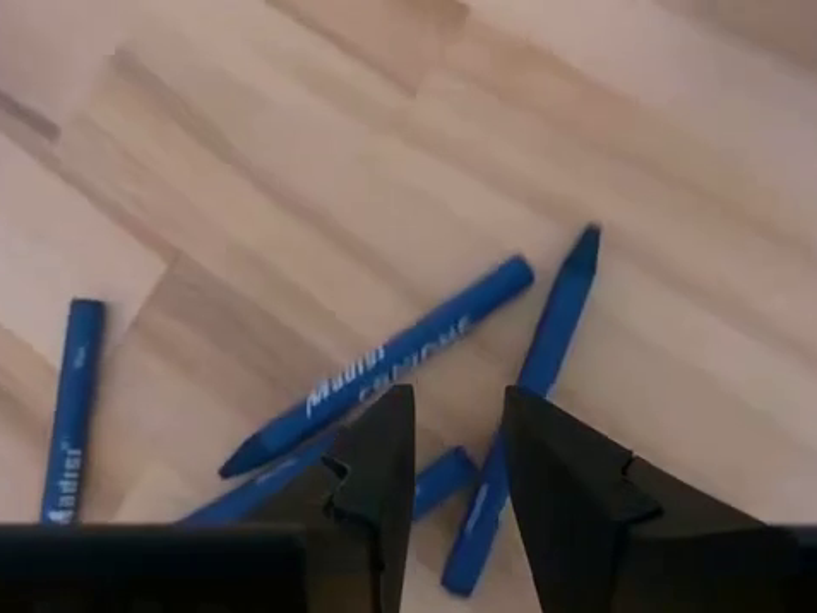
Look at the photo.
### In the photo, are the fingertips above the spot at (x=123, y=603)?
Yes.

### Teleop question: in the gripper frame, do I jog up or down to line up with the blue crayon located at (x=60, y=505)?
Move the gripper down.

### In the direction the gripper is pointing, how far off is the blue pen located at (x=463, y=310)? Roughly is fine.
1 inch ahead.

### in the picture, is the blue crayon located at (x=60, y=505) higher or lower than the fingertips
In the picture, the blue crayon located at (x=60, y=505) appears lower than the fingertips.

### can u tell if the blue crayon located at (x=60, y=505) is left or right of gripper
Pretty sure it's left.

